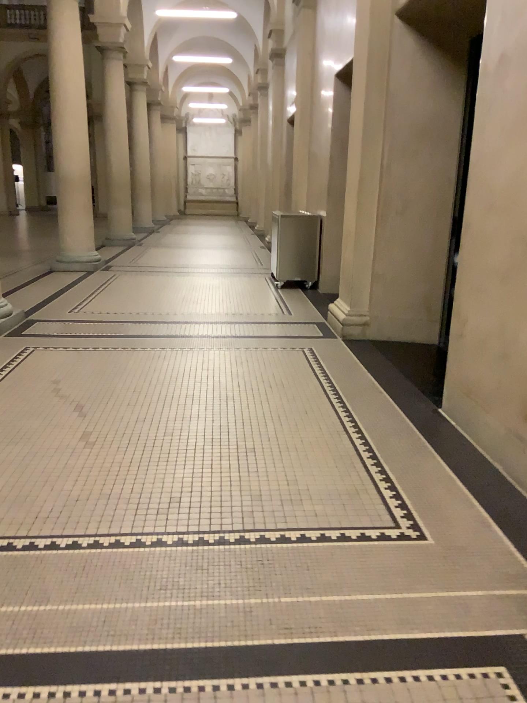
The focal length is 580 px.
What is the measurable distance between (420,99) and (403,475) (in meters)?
3.41

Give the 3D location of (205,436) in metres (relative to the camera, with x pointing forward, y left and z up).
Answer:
(3.13, 0.31, -0.50)

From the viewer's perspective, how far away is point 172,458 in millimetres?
2879

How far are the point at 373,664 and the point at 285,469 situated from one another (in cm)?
120

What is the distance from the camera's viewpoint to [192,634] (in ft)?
5.74

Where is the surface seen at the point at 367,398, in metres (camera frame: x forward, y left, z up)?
(3.78, -0.69, -0.35)

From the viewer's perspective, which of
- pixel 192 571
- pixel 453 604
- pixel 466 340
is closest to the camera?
pixel 453 604

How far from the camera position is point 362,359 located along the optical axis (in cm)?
463

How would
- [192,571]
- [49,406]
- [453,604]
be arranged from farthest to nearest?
[49,406] > [192,571] > [453,604]

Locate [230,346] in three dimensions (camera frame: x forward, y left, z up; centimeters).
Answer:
(492, 27, -2)

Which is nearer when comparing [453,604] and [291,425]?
[453,604]

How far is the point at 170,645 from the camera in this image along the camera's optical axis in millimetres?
1708

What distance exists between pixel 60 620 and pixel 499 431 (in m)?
2.13

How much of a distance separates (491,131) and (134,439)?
2.44m

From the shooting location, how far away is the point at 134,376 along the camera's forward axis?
13.4 feet

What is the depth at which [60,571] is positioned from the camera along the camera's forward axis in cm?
202

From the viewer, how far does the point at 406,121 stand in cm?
485

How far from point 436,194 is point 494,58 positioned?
6.90 ft

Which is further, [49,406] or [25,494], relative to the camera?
[49,406]

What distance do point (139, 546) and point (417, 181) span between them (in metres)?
3.93

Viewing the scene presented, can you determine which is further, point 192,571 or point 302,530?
point 302,530

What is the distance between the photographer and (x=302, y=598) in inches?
75.5

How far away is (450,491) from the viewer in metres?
2.61
